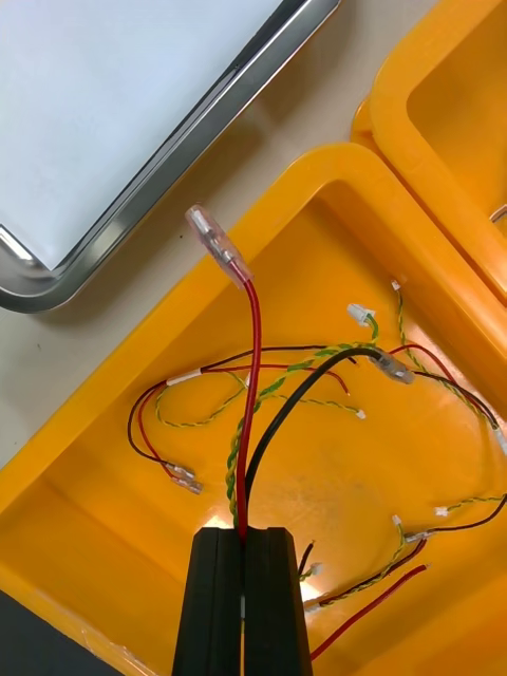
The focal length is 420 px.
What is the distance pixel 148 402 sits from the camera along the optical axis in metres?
0.273

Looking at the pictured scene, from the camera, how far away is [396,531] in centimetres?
30.1

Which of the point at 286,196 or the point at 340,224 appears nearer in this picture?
the point at 286,196

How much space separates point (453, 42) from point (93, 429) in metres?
0.281

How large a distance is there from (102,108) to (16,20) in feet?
0.187

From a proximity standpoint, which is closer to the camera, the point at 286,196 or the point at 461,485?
the point at 286,196

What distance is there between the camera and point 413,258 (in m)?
0.183

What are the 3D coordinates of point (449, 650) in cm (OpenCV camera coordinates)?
(15.2, 23.1, 30.5)

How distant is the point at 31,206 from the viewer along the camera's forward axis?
0.239 meters

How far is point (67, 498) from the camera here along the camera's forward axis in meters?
0.299

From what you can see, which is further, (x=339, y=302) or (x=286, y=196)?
(x=339, y=302)

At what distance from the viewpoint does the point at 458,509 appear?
29.4 cm

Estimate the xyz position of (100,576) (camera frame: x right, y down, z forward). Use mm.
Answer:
(-98, 162, 281)

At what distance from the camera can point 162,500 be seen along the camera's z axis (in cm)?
29.8

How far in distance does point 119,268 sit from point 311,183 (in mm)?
132

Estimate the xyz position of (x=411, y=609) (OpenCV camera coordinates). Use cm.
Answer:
(13.1, 21.4, 32.4)

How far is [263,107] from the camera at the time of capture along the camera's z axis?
22.4 centimetres

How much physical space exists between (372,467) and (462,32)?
242mm

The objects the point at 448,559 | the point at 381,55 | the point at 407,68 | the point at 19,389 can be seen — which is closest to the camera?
the point at 407,68

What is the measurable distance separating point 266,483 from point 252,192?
19.2cm

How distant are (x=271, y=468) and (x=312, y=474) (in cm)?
2.8

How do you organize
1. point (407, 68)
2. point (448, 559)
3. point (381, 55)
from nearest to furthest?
point (407, 68), point (381, 55), point (448, 559)

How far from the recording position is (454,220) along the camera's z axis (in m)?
0.176
